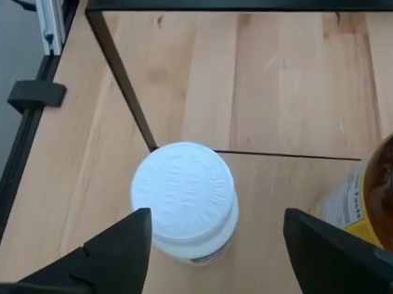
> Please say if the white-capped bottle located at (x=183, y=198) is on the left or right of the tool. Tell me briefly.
In this image, the white-capped bottle located at (x=183, y=198) sits on the gripper's left.
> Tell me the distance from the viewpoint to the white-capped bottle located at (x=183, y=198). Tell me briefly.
In this image, the depth of the white-capped bottle located at (x=183, y=198) is roughly 5.0 inches.
